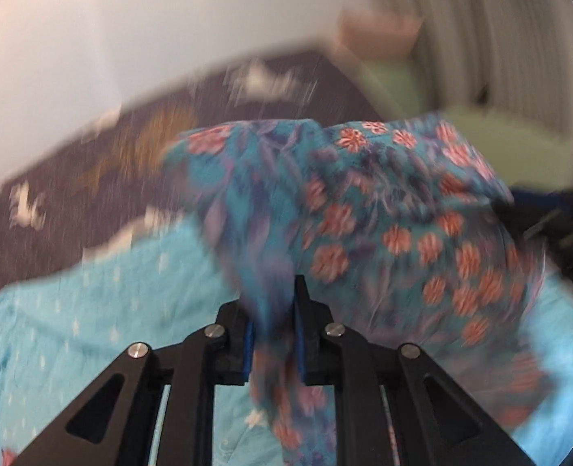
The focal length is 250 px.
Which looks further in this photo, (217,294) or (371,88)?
(371,88)

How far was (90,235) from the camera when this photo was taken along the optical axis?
52.1cm

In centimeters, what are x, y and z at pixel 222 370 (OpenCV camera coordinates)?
(-1.8, 4.0, 6.3)

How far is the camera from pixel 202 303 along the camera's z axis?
430 mm

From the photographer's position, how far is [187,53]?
688 millimetres

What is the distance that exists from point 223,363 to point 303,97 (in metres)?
0.78

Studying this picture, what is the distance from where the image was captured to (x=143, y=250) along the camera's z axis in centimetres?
46.9

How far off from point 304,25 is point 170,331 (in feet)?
3.75

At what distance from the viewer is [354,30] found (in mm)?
654

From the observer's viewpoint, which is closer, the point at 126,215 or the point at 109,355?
the point at 109,355

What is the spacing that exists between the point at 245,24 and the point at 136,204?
783 mm

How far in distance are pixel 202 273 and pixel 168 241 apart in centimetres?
10.9

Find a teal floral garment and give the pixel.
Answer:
(365, 215)

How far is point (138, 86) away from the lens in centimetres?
67.5

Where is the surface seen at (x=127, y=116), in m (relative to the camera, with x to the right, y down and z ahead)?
(-0.532, -0.387, 0.648)

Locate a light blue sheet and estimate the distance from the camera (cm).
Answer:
(81, 309), 39.4 cm

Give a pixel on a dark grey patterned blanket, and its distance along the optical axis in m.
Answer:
(81, 175), 0.575 m

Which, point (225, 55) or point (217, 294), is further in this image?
point (225, 55)

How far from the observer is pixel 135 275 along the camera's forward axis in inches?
17.38

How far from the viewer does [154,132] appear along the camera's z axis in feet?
2.08
